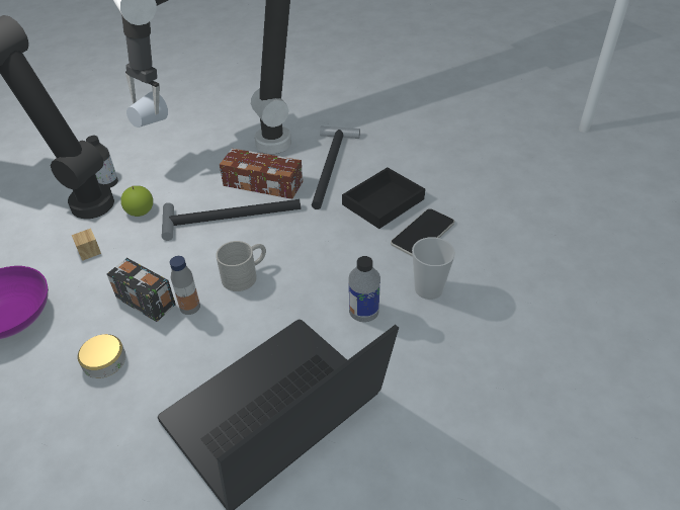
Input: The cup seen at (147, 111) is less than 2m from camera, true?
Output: Yes
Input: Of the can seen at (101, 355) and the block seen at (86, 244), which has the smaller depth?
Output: The can
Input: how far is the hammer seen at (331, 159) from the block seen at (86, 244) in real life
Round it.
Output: 0.6m
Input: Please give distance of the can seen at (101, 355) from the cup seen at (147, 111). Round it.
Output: 0.6m
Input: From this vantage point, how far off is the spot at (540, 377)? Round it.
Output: 1.1m
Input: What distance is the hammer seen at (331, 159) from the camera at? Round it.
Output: 1.6m
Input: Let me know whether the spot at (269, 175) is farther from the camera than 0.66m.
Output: Yes
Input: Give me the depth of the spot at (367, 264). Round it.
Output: 1.1m
